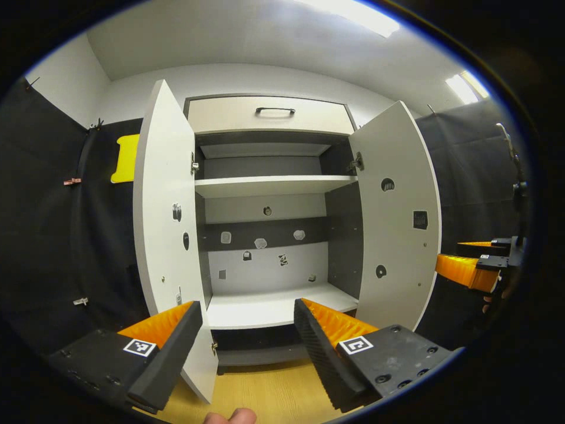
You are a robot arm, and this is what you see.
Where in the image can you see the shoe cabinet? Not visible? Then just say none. <271, 118>
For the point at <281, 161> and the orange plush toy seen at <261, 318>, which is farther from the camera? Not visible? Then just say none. none
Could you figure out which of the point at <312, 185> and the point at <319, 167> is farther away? point at <319, 167>
